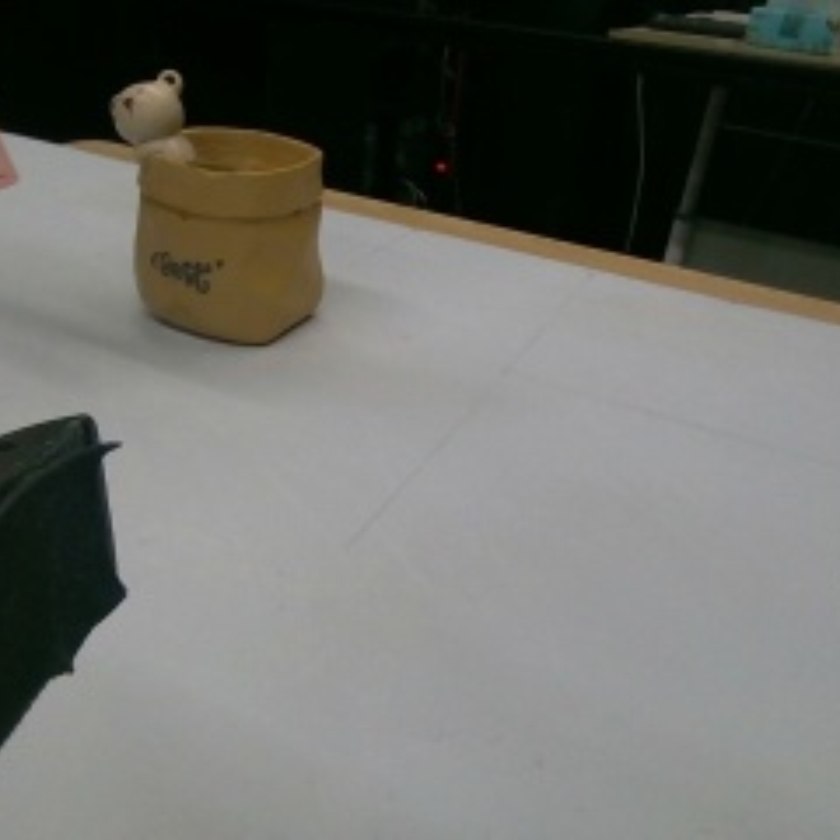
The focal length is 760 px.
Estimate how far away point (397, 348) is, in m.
0.343
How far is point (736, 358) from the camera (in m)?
0.356
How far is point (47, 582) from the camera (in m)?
0.074
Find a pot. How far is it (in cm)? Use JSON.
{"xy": [229, 239], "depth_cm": 30.7}
